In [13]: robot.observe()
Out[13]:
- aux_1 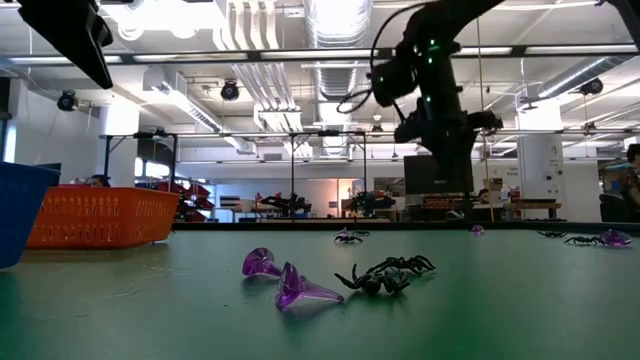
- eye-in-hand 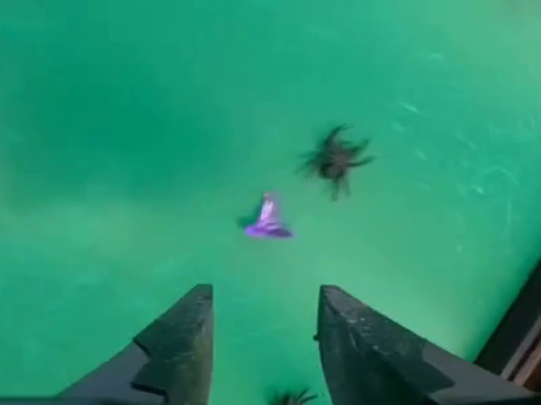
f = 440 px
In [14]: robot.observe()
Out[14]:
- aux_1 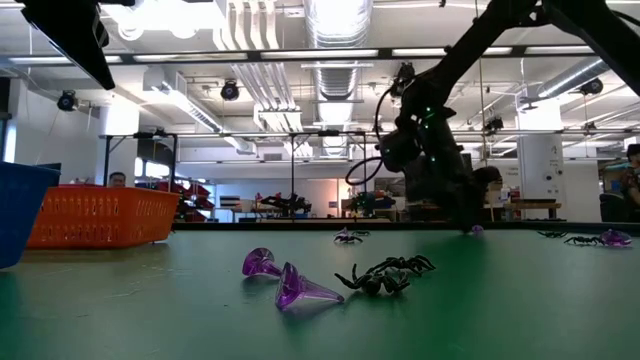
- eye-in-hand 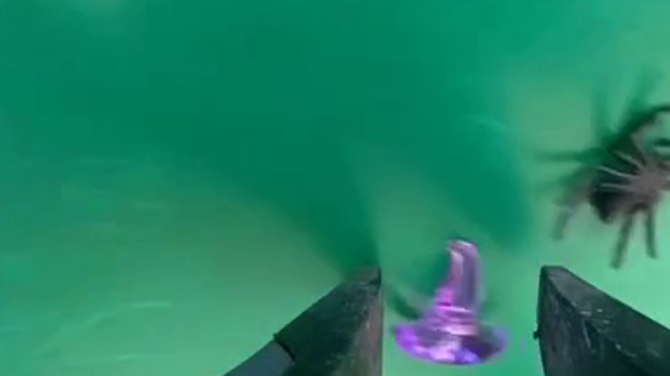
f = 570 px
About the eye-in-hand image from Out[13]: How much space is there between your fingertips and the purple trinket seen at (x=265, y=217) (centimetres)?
Approximately 10.4 centimetres.
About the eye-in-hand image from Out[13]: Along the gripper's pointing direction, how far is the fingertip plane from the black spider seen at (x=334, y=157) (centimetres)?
Approximately 11.2 centimetres.
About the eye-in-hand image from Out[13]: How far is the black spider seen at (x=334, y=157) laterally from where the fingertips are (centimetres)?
Right by 3.7 centimetres.
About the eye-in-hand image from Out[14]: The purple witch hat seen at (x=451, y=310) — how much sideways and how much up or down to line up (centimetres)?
Left by 0.4 centimetres / down by 0.8 centimetres.
